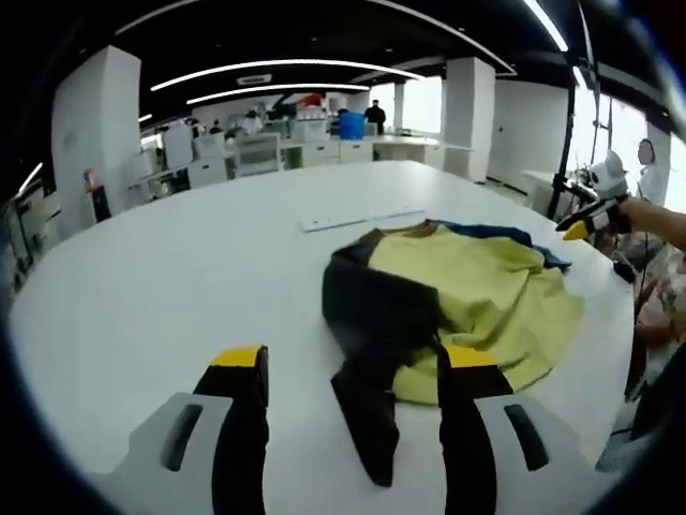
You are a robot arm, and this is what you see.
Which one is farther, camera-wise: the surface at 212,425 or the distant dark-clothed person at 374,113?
The distant dark-clothed person at 374,113 is farther.
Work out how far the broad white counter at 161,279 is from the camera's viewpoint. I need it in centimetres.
Looks like 28.4 centimetres.
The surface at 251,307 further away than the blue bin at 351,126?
No.
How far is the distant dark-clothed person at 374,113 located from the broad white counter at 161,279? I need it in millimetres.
Estimated: 4500 millimetres.
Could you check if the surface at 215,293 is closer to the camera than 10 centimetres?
No.
